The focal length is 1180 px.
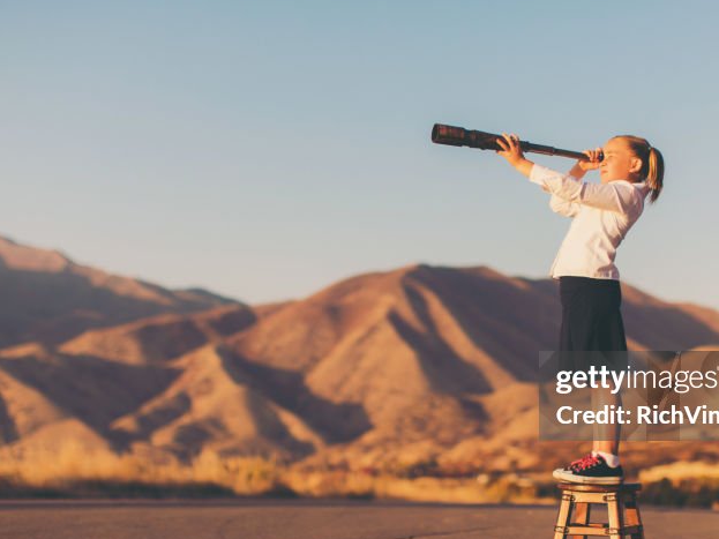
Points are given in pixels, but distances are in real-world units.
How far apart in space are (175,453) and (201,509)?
59.5 metres

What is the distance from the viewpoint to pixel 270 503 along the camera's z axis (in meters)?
15.4

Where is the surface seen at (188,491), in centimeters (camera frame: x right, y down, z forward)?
(-295, 384, 2061)

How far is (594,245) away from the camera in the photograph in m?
6.55

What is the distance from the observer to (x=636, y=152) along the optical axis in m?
6.78

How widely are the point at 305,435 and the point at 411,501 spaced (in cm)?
5853

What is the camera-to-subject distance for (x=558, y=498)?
907 inches

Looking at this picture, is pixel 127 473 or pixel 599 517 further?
pixel 127 473

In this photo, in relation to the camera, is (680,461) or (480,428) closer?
(680,461)

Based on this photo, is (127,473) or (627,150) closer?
(627,150)

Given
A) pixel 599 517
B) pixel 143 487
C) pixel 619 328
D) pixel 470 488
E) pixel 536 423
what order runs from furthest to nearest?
1. pixel 536 423
2. pixel 470 488
3. pixel 143 487
4. pixel 599 517
5. pixel 619 328

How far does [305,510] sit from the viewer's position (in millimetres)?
13134

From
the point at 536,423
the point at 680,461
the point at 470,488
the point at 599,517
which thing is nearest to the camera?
the point at 599,517

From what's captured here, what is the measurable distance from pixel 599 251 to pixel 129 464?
17.3 meters

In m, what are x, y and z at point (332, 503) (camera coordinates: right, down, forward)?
(-0.36, 3.17, 16.03)

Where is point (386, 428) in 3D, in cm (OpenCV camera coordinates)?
(177, 1055, 7813)

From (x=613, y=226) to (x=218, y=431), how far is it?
242ft

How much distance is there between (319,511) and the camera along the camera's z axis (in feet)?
42.4

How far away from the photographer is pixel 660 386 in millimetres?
7032

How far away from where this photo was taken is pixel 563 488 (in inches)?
261

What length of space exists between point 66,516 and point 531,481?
720 inches

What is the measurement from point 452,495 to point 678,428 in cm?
2351

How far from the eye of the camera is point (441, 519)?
38.4 ft
